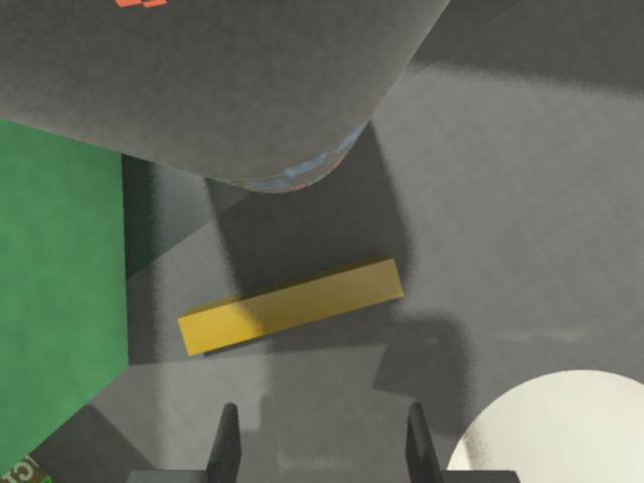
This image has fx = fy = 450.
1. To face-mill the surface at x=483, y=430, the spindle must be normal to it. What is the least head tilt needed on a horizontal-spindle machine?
1 degree
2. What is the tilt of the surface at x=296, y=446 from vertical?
90 degrees
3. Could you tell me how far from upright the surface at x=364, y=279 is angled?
90 degrees
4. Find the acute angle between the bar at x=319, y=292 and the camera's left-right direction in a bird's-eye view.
16 degrees
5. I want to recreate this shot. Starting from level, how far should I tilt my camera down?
85 degrees
